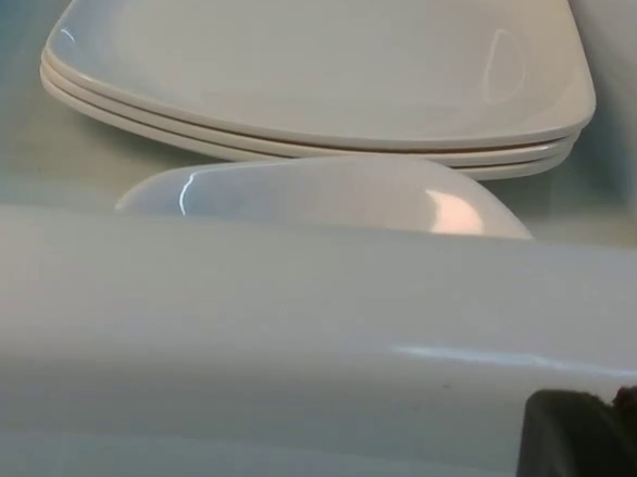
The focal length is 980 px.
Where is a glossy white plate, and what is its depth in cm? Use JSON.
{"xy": [277, 29], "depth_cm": 47.0}
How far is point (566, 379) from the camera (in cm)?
12.4
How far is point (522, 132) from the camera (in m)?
0.370
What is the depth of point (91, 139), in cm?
42.8
